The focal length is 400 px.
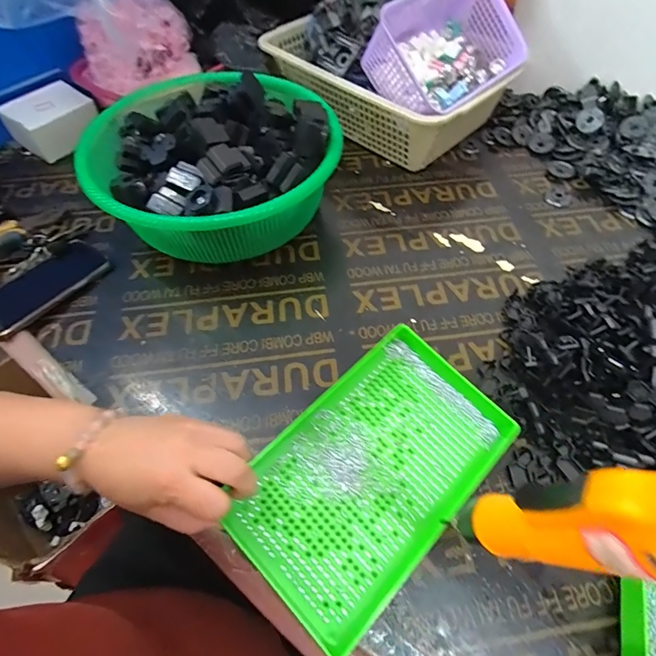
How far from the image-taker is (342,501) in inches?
13.60

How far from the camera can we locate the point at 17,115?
0.649 m

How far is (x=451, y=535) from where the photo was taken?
37.0cm

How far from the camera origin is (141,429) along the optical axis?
0.318 meters

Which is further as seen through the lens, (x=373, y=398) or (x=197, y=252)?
(x=197, y=252)

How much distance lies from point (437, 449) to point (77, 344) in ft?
1.424

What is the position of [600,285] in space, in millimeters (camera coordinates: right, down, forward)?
(343, -53, 495)

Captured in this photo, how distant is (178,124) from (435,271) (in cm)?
40.3

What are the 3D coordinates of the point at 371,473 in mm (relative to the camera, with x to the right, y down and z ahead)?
(40, 132, 359)

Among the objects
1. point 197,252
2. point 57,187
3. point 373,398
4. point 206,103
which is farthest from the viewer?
point 57,187

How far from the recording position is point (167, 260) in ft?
1.817

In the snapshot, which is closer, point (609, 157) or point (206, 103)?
point (206, 103)

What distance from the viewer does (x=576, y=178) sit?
646mm

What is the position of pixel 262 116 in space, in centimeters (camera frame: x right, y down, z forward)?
(-8.9, -28.6, 54.5)

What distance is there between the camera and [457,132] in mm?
703

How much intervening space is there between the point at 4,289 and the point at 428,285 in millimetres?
549

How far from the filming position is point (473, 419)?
0.390 metres

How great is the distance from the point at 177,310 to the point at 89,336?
108 millimetres

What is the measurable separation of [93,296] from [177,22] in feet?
1.804

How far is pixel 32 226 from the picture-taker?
57.8 centimetres

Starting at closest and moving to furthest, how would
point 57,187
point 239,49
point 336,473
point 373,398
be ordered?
1. point 336,473
2. point 373,398
3. point 57,187
4. point 239,49

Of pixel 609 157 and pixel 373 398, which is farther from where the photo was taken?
pixel 609 157

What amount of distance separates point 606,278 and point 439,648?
0.453 m
